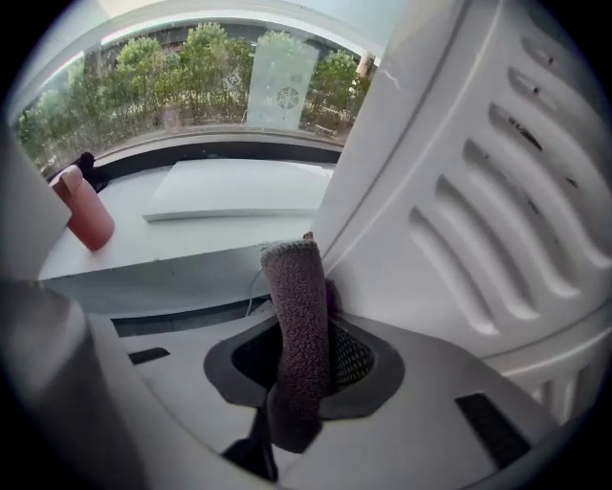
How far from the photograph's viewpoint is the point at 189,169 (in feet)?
0.834

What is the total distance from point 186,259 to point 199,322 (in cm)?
39.6

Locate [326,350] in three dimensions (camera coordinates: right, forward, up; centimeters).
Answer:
(1.2, 7.8, -6.9)

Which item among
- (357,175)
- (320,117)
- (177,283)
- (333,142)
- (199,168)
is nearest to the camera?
(357,175)

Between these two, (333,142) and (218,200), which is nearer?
(218,200)

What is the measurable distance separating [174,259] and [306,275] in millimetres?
206

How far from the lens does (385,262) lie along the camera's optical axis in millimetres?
64

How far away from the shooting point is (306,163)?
419mm

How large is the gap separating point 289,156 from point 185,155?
0.285m

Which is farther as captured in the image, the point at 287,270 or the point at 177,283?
the point at 177,283

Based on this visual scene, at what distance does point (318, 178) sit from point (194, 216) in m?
0.310

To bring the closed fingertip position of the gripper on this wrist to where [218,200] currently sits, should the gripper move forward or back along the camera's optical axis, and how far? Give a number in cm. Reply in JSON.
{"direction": "forward", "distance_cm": 11.8}

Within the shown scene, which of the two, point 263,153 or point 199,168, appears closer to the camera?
point 199,168

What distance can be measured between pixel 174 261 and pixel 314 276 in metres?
0.213

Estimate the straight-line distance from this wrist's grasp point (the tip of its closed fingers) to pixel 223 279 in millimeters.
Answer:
214

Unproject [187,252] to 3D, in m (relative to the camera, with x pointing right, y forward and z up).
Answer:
(-0.170, 0.171, -0.015)

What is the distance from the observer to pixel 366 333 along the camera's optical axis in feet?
0.230

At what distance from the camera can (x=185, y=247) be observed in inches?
6.80

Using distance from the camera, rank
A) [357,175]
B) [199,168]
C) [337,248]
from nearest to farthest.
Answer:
[357,175] < [337,248] < [199,168]

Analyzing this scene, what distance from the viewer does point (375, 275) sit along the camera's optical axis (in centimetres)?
7.0

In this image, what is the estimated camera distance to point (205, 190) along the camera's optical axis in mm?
229

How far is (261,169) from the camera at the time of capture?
320 millimetres

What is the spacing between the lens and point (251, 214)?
23.8 cm

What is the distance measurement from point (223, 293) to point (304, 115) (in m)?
0.606

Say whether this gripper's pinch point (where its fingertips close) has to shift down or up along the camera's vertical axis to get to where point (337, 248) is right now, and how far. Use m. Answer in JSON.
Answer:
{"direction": "up", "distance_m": 0.049}

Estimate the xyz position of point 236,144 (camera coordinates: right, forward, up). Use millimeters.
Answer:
(-182, 310, 249)

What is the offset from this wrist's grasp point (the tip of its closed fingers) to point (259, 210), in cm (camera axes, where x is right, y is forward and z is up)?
(-7.6, 13.4, 10.8)
